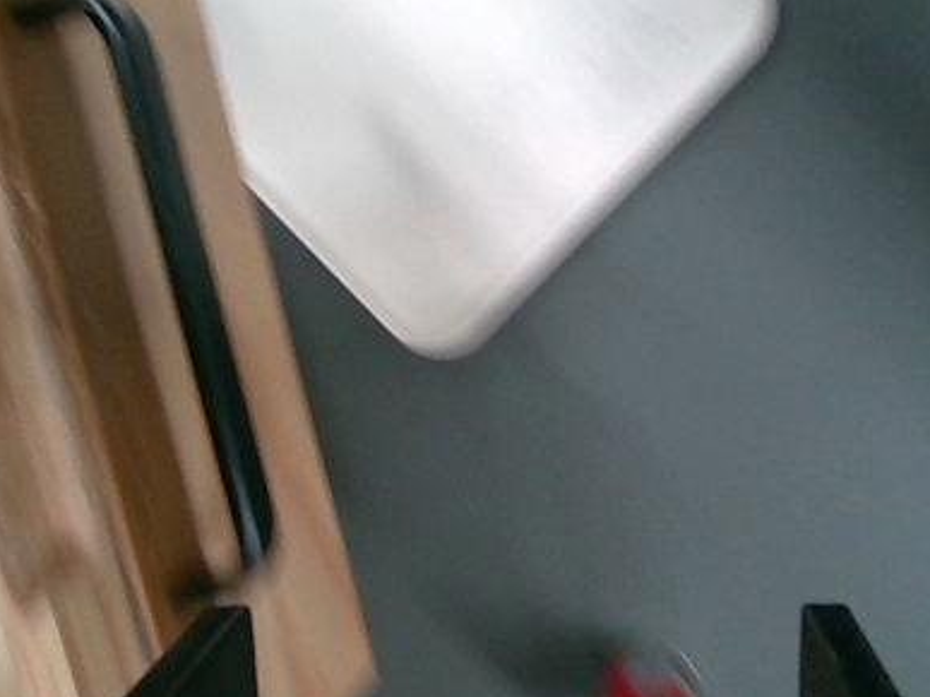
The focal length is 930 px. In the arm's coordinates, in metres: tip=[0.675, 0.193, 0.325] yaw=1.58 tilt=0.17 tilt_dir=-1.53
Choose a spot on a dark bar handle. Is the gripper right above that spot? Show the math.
Dark bar handle: pixel (135, 63)
Going straight down, the gripper lands at: (668, 321)
Gap right in the picture ≈ -0.114 m
Gap up in the picture ≈ 0.105 m
Picture right, in the arm's axes = (cos(yaw), sin(yaw)) = (cos(1.58), sin(1.58)) = (-0.009, 1.000)
Picture up, in the arm's axes = (-sin(yaw), cos(yaw)) = (-1.000, -0.009)
Move = gap right × picture right + gap up × picture up = -0.114 × (-0.009, 1.000) + 0.105 × (-1.000, -0.009) = (-0.104, -0.115) m
Target = tip + move = (0.675, 0.193) + (-0.104, -0.115) = (0.571, 0.078) m
Distance to move = √((-0.104)² + (-0.115)²) = 0.155 m
Lined up (within 0.02 m)? 0.155 ≥ 0.02, so no
